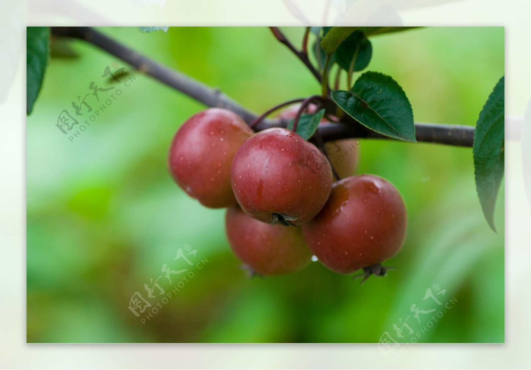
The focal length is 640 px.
If you measured the green leaf at (x=490, y=150) with a tape, what would you get along its longest side?
[1] 6.3 centimeters [2] 2.0 centimeters [3] 3.6 centimeters
Answer: 1
If you measured the shaded apple at (x=207, y=154) with a tape, what would you get along its longest side?
[1] 3.5 centimeters [2] 6.8 centimeters
Answer: 1
